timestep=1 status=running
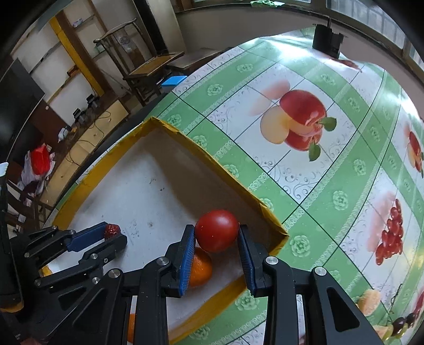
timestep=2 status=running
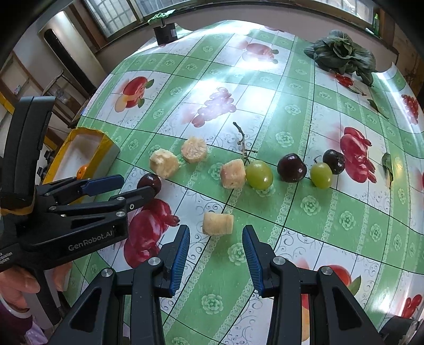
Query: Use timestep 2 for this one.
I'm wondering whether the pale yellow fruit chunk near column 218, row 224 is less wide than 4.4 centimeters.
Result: Yes.
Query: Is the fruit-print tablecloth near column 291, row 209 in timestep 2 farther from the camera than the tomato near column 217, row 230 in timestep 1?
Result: Yes.
